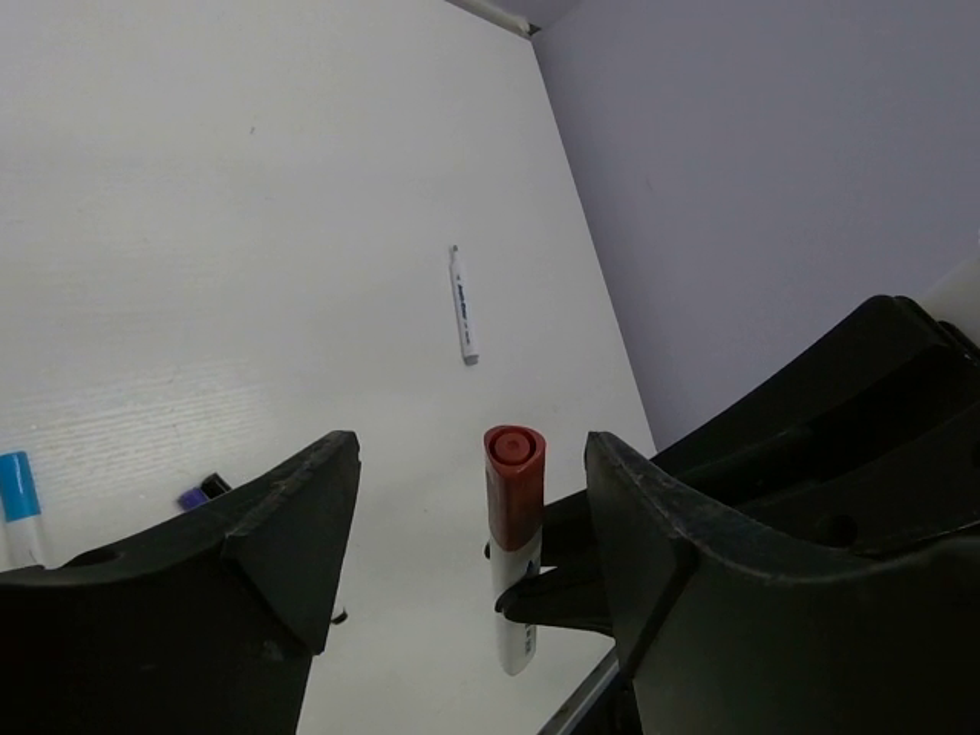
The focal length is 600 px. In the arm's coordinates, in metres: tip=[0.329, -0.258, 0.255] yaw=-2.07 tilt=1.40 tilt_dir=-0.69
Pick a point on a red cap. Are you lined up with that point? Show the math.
Red cap: at (515, 478)
Where the gripper would land if lowered straight down: (127, 543)
Gap right in the image: about -0.015 m, after correcting for the viewing angle (in raw pixels, the point is right of the landing spot)
Gap up in the image: about -0.017 m, after correcting for the viewing angle (in raw pixels, the point is above the landing spot)
Image right, in the arm's axes = (cos(yaw), sin(yaw)) = (cos(-2.07), sin(-2.07)) = (-0.479, -0.878)
Image up, in the arm's axes = (-sin(yaw), cos(yaw)) = (0.878, -0.479)
Move = gap right * image right + gap up * image up = -0.015 * (-0.479, -0.878) + (-0.017) * (0.878, -0.479) = (-0.008, 0.021) m
Goal = tip + move = (0.329, -0.258) + (-0.008, 0.021) = (0.321, -0.237) m
Distance to move = sqrt((-0.008)^2 + 0.021^2) = 0.022 m
Lined up (within 0.02 m)? 0.022 >= 0.02, so no
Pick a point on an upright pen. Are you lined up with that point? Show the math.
Upright pen: at (516, 643)
Where the gripper would land if lowered straight down: (127, 543)
Gap right in the image: about 0.042 m
Gap up in the image: about -0.046 m
Image right, in the arm's axes = (cos(yaw), sin(yaw)) = (cos(-2.07), sin(-2.07)) = (-0.479, -0.878)
Image up, in the arm's axes = (-sin(yaw), cos(yaw)) = (0.878, -0.479)
Move = gap right * image right + gap up * image up = 0.042 * (-0.479, -0.878) + (-0.046) * (0.878, -0.479) = (-0.061, -0.015) m
Goal = tip + move = (0.329, -0.258) + (-0.061, -0.015) = (0.268, -0.273) m
Distance to move = sqrt((-0.061)^2 + (-0.015)^2) = 0.063 m
Lined up (within 0.02 m)? 0.063 >= 0.02, so no
